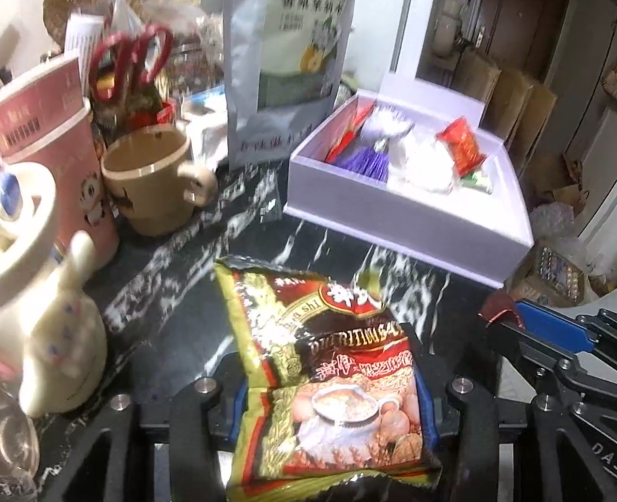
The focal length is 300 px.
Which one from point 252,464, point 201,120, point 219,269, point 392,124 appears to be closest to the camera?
point 252,464

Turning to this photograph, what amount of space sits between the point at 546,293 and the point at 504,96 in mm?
851

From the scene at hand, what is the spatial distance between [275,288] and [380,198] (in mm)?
161

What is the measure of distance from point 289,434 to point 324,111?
370mm

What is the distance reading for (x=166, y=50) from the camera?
0.618 feet

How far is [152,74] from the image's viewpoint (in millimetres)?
202

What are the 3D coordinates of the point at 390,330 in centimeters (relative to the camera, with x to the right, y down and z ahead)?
(2.7, 2.7, 9.5)

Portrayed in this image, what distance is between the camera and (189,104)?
30.9 centimetres

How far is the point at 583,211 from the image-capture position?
3.792 ft

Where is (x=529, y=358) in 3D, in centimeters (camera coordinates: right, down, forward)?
(10.2, 5.1, 10.4)

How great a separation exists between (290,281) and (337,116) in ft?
0.90

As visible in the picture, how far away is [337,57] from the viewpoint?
315mm

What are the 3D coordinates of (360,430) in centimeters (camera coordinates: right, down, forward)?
(1.3, 4.8, 6.8)

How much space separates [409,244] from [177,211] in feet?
0.67

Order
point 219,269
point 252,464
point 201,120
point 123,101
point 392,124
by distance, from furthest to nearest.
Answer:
1. point 392,124
2. point 201,120
3. point 123,101
4. point 219,269
5. point 252,464

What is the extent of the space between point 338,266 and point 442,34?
124.9 cm

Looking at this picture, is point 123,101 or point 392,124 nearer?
point 123,101

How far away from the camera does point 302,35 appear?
251mm

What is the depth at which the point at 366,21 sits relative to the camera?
46.4cm

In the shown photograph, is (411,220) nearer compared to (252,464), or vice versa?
(252,464)

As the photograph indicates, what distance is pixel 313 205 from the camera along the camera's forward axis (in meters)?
0.26

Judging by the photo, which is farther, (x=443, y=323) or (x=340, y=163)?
(x=340, y=163)

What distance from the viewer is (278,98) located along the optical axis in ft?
0.95
